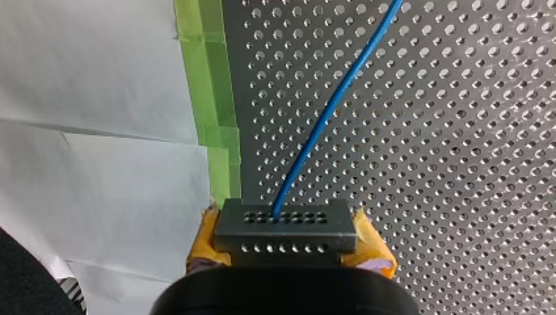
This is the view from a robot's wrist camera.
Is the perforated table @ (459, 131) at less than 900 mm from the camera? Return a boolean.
True
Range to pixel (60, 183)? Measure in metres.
Approximately 0.554 m
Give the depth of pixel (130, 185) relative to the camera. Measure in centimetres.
Approximately 52.9 cm
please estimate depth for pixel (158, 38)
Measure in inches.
Approximately 16.5 in
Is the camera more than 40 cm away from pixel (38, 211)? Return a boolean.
True
